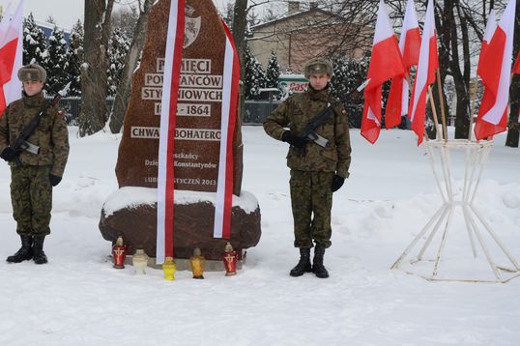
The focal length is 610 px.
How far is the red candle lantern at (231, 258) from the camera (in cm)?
506.2
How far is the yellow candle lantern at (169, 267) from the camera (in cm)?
491.8
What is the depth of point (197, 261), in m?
5.012
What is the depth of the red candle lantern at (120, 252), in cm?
516.8
